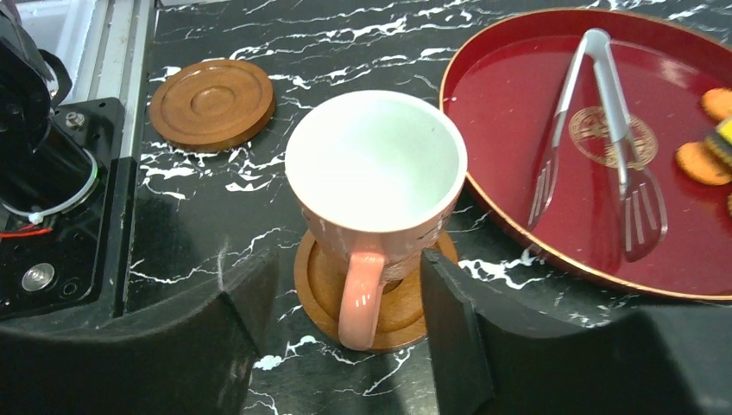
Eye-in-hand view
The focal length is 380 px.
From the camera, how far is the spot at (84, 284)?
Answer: It's roughly 9.9 in from the lens.
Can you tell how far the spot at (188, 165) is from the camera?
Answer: The camera is 12.1 in from the spot at (188, 165).
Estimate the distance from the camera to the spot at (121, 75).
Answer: That's 14.7 in.
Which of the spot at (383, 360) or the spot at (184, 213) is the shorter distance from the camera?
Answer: The spot at (383, 360) sits closer.
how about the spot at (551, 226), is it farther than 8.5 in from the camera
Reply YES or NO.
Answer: YES
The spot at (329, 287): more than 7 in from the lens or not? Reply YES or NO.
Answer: YES
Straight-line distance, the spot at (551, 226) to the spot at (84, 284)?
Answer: 12.9 in or so.
